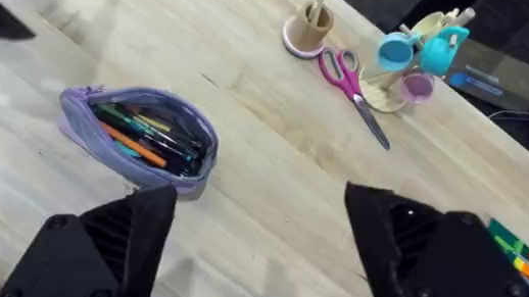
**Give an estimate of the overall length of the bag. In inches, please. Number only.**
8.3

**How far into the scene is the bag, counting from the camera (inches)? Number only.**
20.1

